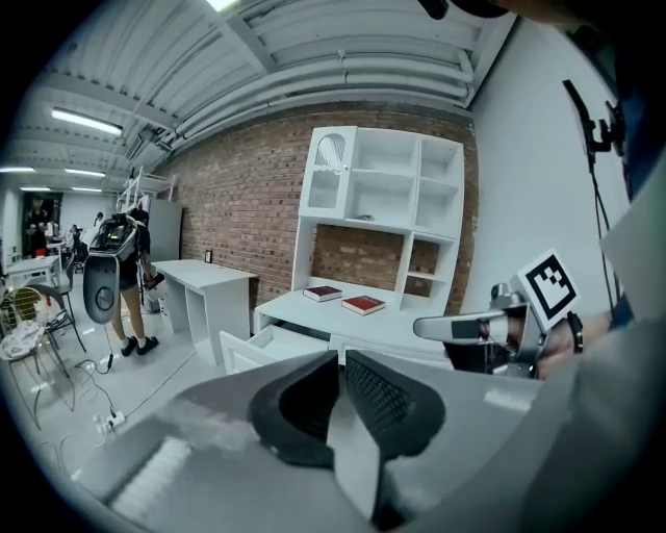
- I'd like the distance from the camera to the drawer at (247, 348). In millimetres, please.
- roughly 455 millimetres
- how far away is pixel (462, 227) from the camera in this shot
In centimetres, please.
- roughly 99.9 centimetres
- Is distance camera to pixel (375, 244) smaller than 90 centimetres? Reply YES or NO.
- NO
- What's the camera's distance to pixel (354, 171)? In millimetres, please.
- roughly 854 millimetres
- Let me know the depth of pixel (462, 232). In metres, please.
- roughly 1.004 metres
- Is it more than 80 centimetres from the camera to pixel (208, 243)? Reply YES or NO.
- YES
